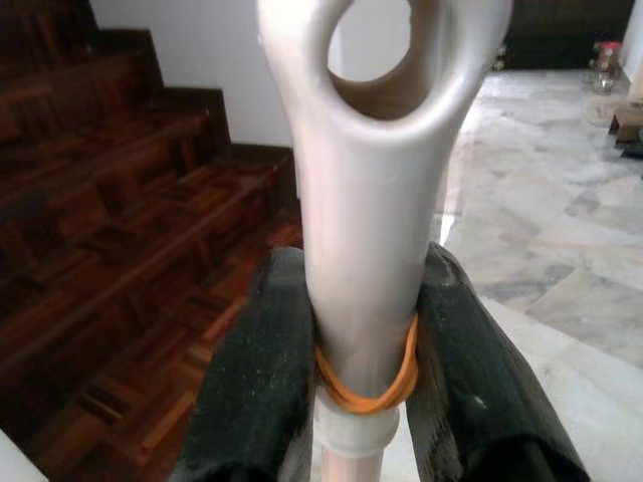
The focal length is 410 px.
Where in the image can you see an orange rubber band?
(367,404)

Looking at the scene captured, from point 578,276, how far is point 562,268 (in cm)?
5.0

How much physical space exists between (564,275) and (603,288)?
10.3 centimetres

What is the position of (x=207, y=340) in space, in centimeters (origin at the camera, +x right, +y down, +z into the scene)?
(-25.4, 21.7, 88.0)

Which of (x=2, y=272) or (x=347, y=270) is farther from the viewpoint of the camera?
(x=2, y=272)

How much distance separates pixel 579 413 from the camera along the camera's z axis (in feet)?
2.869

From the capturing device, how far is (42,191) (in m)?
0.869

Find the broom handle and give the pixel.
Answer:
(374,192)

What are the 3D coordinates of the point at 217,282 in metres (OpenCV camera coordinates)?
(-0.271, 0.107, 1.031)

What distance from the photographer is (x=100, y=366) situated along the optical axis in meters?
0.838

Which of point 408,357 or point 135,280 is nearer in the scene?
point 408,357

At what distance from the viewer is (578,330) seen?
1.053m

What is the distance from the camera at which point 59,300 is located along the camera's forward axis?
2.636 ft

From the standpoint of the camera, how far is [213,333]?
89.4cm

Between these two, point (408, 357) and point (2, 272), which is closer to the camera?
point (408, 357)

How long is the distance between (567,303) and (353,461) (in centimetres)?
123.9

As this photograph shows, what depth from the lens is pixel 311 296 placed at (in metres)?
0.072

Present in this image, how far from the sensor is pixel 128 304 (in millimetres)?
853

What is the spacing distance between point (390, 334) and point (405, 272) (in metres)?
0.013
